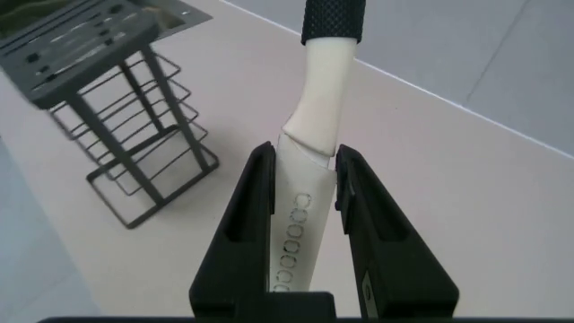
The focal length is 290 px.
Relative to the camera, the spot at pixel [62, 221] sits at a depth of 365 mm.
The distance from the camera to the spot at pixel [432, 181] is 385 mm.
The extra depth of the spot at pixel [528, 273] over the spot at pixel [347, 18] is 223 mm.
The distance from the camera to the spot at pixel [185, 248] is 339 mm.
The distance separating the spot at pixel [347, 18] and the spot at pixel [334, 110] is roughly 30 mm.
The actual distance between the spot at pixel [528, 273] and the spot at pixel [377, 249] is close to 353 mm.
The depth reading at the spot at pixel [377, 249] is 73 mm.
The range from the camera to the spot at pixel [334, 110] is 103 mm.
